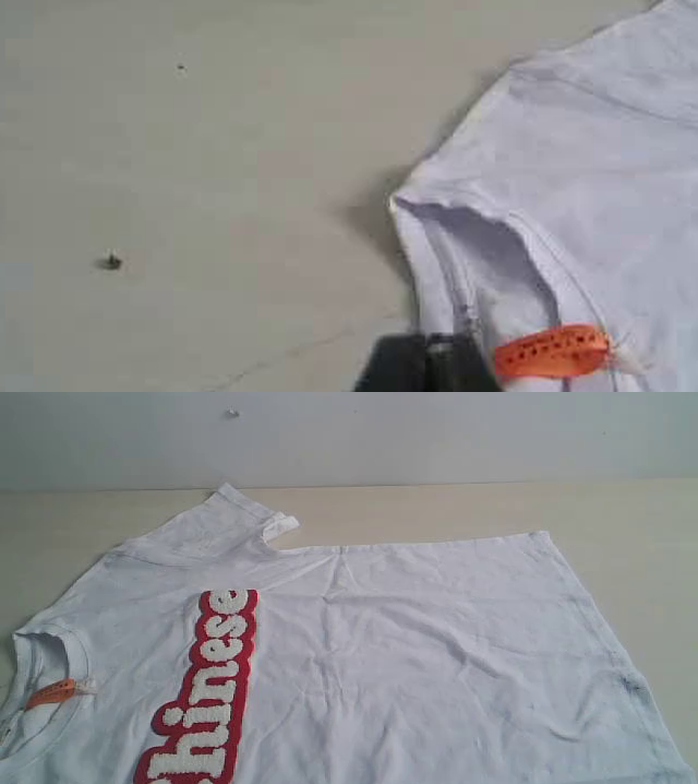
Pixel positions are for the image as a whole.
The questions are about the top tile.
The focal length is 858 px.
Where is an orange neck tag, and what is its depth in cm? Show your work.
Pixel: (552, 350)
Edges: (545, 329), (558, 378)
Size in pixels = sqrt((558 - 545)**2 + (378 - 329)**2) = 51 px
True size ~ 1.9 cm
Distance from the camera = focal length * true size / size in pixels = 858 * 1.9 / 51 = 32.0 cm
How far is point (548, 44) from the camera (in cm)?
58.0
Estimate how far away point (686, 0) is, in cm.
65.2
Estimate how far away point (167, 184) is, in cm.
42.5
